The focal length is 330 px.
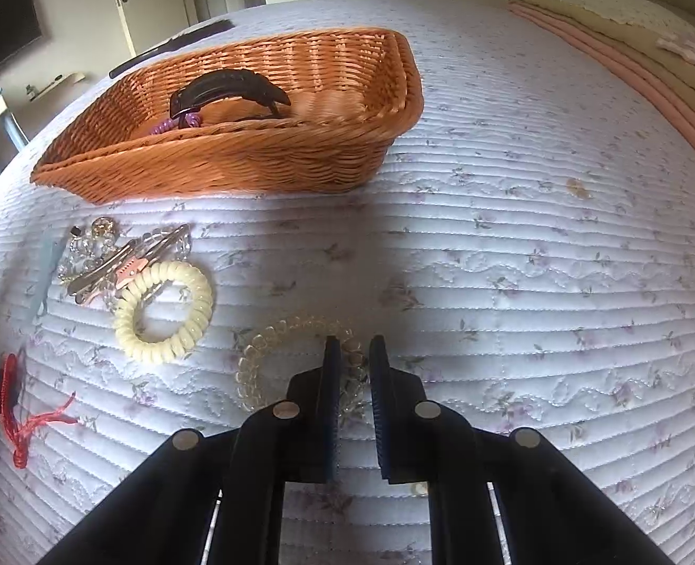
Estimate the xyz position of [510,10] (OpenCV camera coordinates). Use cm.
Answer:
(65.3, -108.9, 83.0)

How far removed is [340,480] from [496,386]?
70 millimetres

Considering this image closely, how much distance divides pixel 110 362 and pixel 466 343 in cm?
16.9

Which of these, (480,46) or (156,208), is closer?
(156,208)

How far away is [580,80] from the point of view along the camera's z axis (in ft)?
1.117

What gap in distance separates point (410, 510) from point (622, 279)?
16.7cm

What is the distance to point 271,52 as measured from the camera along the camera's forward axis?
0.771ft

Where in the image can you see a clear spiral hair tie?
(273, 343)

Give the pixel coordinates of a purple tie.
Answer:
[175,125]

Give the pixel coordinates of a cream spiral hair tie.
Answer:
[163,312]

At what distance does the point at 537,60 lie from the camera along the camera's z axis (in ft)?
1.232

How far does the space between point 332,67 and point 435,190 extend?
16.3cm

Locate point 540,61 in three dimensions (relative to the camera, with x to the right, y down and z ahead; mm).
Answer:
(321, -365, 375)

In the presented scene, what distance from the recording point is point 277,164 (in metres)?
0.157

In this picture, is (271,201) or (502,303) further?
(271,201)

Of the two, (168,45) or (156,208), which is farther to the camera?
(168,45)

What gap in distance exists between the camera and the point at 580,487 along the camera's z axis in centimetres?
4.6

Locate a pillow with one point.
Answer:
(616, 3)

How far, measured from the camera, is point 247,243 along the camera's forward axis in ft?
0.548

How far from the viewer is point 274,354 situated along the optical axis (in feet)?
0.426

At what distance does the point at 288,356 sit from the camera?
12.9cm
